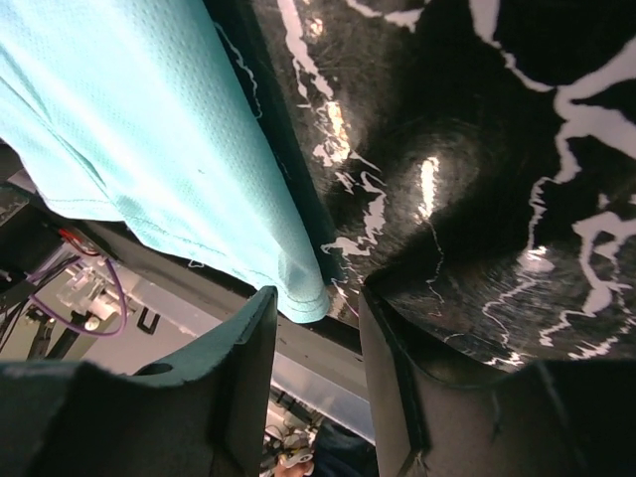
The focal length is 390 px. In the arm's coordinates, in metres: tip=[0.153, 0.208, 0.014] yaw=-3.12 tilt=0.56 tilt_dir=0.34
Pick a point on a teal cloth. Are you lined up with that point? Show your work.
Teal cloth: pixel (129, 121)
Spot straight below the gripper: (317, 293)
Error right in the picture: about -0.069 m
Error up in the picture: about 0.052 m
Picture right, in the arm's axes = (cos(yaw), sin(yaw)) = (cos(-3.12), sin(-3.12)) = (-1.000, -0.022)
Picture up, in the arm's axes = (-sin(yaw), cos(yaw)) = (0.022, -1.000)
Move = error right * picture right + error up * picture up = -0.069 * (-1.000, -0.022) + 0.052 * (0.022, -1.000) = (0.070, -0.050) m
Target = tip + move = (0.153, 0.208) + (0.070, -0.050) = (0.223, 0.158) m
Distance to move = sqrt(0.070^2 + (-0.050)^2) = 0.086 m
Lined up (within 0.02 m)? 0.086 >= 0.02, so no
